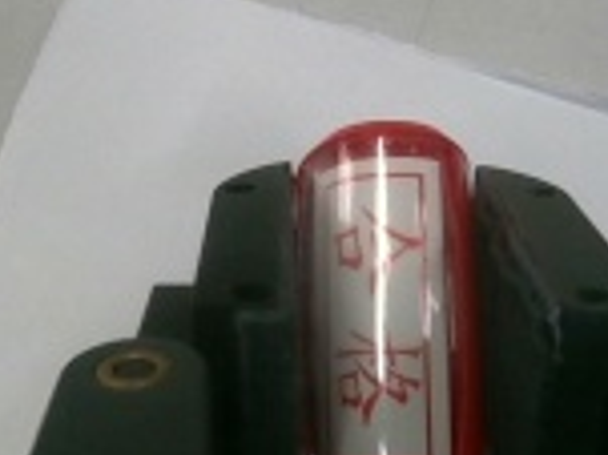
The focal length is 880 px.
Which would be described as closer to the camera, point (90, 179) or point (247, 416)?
point (247, 416)

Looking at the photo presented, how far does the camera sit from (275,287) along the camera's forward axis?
8.8 centimetres

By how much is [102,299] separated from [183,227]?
0.017 meters

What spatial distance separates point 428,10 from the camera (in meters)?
0.156

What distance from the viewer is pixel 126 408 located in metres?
0.074

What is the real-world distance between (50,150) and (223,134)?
0.029m

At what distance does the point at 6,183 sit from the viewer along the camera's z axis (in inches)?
5.72

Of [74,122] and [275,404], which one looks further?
[74,122]

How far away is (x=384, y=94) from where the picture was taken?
0.149m

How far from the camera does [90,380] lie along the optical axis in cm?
7.8

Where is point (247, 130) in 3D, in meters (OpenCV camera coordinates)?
(-0.009, -0.015, 0.147)

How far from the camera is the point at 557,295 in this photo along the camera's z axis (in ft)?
0.273

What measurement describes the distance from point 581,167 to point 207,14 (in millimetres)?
68

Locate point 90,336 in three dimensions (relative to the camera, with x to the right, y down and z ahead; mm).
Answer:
(-33, 17, 136)

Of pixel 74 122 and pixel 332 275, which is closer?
pixel 332 275

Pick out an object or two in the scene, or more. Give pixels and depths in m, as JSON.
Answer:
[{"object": "red stamp", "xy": [388, 328], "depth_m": 0.102}]

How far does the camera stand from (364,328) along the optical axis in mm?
102

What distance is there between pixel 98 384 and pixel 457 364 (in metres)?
0.044
